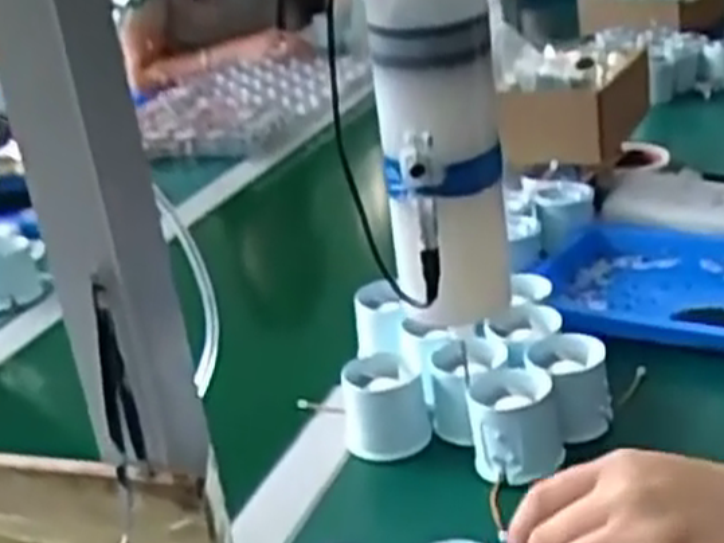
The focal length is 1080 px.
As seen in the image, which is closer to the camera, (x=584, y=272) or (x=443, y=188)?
(x=443, y=188)

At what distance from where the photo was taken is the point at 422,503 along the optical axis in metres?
0.708

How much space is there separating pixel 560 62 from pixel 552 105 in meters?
0.097

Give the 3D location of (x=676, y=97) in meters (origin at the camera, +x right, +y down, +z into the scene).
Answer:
(0.435, -0.241, 1.466)

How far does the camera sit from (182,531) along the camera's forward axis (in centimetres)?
52.4

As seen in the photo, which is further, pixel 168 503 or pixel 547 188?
pixel 547 188

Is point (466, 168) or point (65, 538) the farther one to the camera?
point (65, 538)

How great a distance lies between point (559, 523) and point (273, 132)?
109.1 cm

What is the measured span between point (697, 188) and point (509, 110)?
0.203m

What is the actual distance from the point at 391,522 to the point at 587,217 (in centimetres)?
40.4

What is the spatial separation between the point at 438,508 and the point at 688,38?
0.916m

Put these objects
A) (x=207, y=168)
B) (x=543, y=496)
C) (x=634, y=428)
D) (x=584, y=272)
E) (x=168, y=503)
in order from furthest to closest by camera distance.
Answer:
(x=207, y=168) → (x=584, y=272) → (x=634, y=428) → (x=168, y=503) → (x=543, y=496)

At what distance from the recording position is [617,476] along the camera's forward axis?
0.433 meters

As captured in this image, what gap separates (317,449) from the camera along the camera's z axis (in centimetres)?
76.7

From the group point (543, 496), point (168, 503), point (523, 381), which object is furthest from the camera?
point (523, 381)

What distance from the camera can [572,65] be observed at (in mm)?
1098

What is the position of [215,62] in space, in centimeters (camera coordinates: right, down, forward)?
(-26.4, -37.9, 198.0)

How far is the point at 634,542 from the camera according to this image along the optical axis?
41.3 centimetres

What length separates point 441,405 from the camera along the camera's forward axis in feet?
2.316

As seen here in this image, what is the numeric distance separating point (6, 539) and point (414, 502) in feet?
0.839

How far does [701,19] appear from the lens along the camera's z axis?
201.2 cm

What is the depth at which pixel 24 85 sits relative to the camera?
46.9 cm

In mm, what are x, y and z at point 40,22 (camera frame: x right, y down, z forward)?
(-131, -102, 451)
